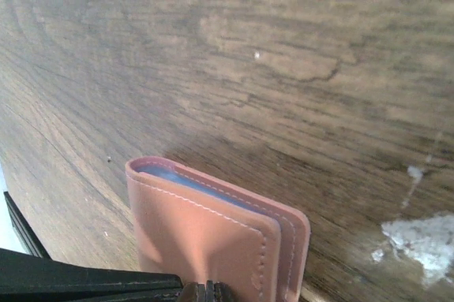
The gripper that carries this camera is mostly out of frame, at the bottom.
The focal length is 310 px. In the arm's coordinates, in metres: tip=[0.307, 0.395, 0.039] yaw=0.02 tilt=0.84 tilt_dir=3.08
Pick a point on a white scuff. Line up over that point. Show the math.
White scuff: pixel (424, 240)
Spot straight below the gripper: (212, 295)
Gap right in the picture ≈ 0.046 m
Gap up in the picture ≈ 0.032 m
Picture right, in the arm's axes = (cos(yaw), sin(yaw)) = (cos(0.02), sin(0.02)) = (1.000, 0.020)
Picture up, in the arm's axes = (-sin(yaw), cos(yaw)) = (-0.020, 1.000)
Move = gap right × picture right + gap up × picture up = 0.046 × (1.000, 0.020) + 0.032 × (-0.020, 1.000) = (0.045, 0.033) m
New position = tip + move = (0.307, 0.395) + (0.045, 0.033) = (0.352, 0.428) m
Distance to move = √(0.045² + 0.033²) = 0.056 m
Lined up before the move (within 0.02 m)? 0.056 ≥ 0.02, so no
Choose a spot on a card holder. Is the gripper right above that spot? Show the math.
Card holder: pixel (203, 229)
Spot straight below the gripper: (212, 295)
Gap right in the picture ≈ -0.005 m
Gap up in the picture ≈ 0.022 m
Picture right, in the arm's axes = (cos(yaw), sin(yaw)) = (cos(0.02), sin(0.02)) = (1.000, 0.020)
Picture up, in the arm's axes = (-sin(yaw), cos(yaw)) = (-0.020, 1.000)
Move = gap right × picture right + gap up × picture up = -0.005 × (1.000, 0.020) + 0.022 × (-0.020, 1.000) = (-0.005, 0.022) m
New position = tip + move = (0.307, 0.395) + (-0.005, 0.022) = (0.302, 0.417) m
Distance to move = √((-0.005)² + 0.022²) = 0.023 m
Lined up (within 0.02 m)? 0.023 ≥ 0.02, so no
